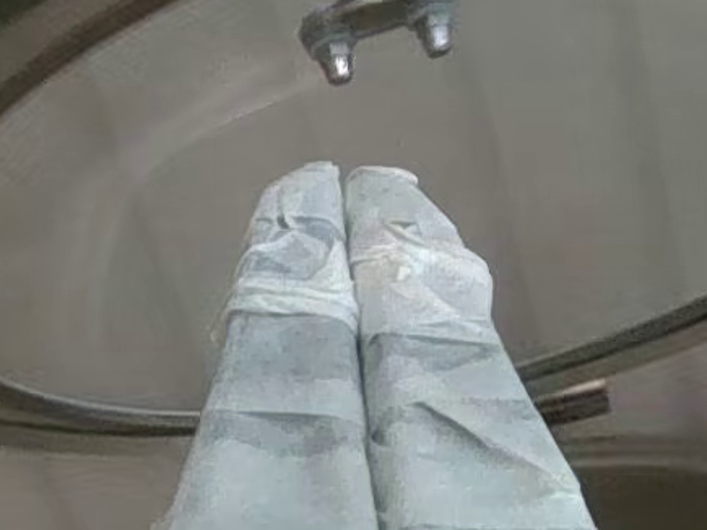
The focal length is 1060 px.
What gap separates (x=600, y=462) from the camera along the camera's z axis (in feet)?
1.344

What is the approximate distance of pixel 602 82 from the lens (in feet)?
1.578

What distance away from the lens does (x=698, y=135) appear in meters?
0.507

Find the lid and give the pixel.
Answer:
(480,202)

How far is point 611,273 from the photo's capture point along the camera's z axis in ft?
1.709
